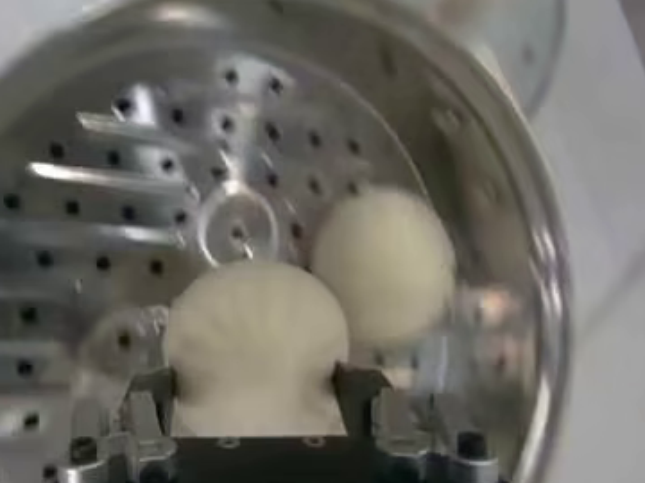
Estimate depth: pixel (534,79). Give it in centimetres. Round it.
The camera is 60 cm from pixel (534,79).

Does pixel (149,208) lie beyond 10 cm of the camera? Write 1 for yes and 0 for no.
1

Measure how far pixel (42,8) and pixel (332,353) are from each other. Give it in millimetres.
297 mm or so.

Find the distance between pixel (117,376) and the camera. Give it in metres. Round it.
Maybe 0.25 m.

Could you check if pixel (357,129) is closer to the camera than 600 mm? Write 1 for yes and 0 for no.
1

